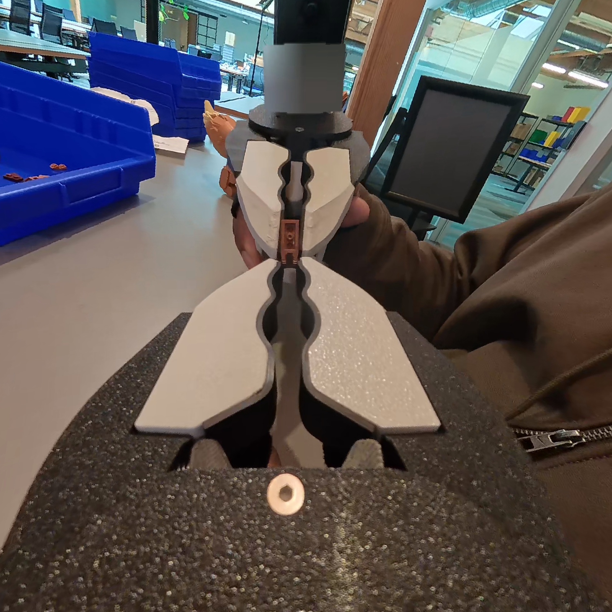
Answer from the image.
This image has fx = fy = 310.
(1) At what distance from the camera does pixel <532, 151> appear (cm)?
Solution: 482.2 centimeters
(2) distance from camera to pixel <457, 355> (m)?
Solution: 0.303 meters
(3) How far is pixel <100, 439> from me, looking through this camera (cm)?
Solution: 6.2 centimeters
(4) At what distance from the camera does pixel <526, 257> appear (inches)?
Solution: 11.9 inches
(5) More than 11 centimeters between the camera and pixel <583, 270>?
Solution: yes
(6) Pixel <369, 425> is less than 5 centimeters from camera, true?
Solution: no
